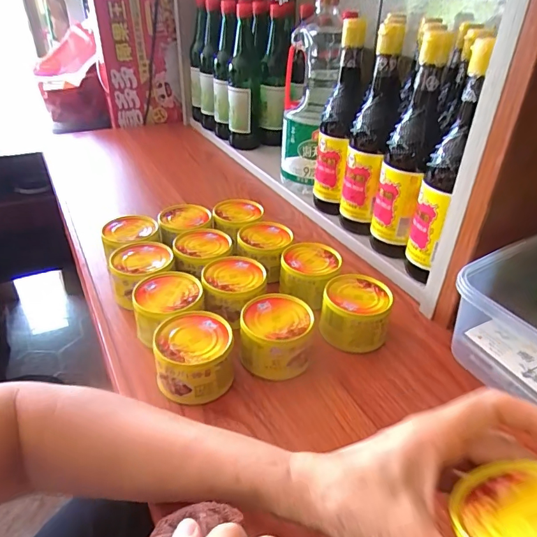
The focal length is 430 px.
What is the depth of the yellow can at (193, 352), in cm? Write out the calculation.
Edges: (193, 311), (193, 405)
Physical size ~ 8.6 cm
Size in pixels = 405 - 311 = 94 px
Depth = focal length * physical size / size in pixels = 430 * 8.6 / 94 = 39.3 cm
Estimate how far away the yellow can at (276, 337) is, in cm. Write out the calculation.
Edges: (276, 293), (276, 381)
Physical size ~ 8.7 cm
Size in pixels = 381 - 293 = 88 px
Depth = focal length * physical size / size in pixels = 430 * 8.7 / 88 = 42.5 cm
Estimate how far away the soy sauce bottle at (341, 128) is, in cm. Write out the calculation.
Edges: (361, 17), (321, 210)
Physical size ~ 27.4 cm
Size in pixels = sqrt((361 - 321)**2 + (210 - 17)**2) = 197 px
Depth = focal length * physical size / size in pixels = 430 * 27.4 / 197 = 59.8 cm
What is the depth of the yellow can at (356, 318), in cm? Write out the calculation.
Edges: (354, 273), (354, 353)
Physical size ~ 8.5 cm
Size in pixels = 353 - 273 = 80 px
Depth = focal length * physical size / size in pixels = 430 * 8.5 / 80 = 45.7 cm
